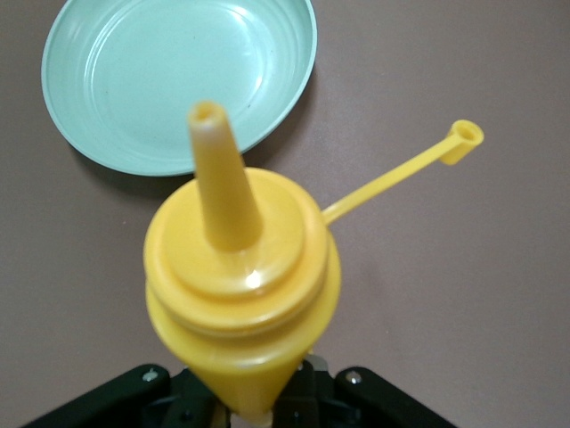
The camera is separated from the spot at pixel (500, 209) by 22.0 centimetres.
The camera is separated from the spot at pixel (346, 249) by 22.2 centimetres.
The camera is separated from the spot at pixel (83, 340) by 22.1 centimetres.
